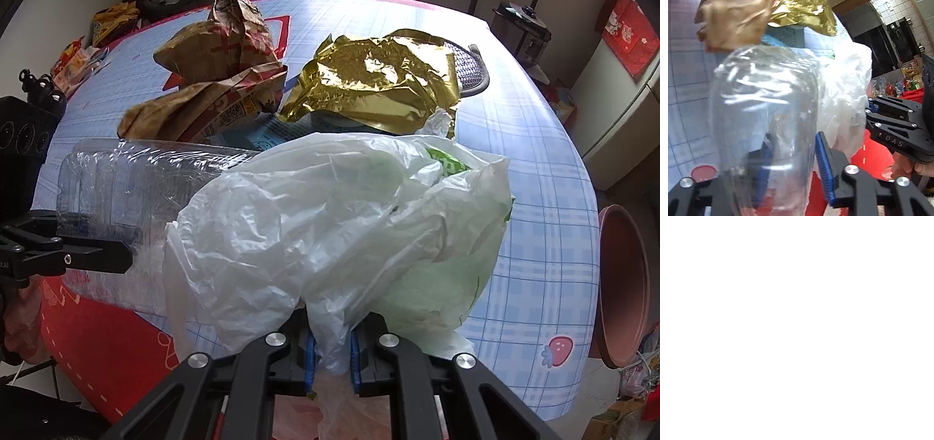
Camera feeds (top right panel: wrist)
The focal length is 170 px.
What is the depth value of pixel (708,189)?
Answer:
Depth: 0.071 meters.
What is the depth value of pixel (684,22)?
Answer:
Depth: 0.126 meters.
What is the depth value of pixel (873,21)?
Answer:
Depth: 2.798 meters.
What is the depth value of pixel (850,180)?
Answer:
Depth: 0.082 meters.
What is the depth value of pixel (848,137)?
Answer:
Depth: 0.172 meters.
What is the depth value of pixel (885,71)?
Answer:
Depth: 3.046 meters.
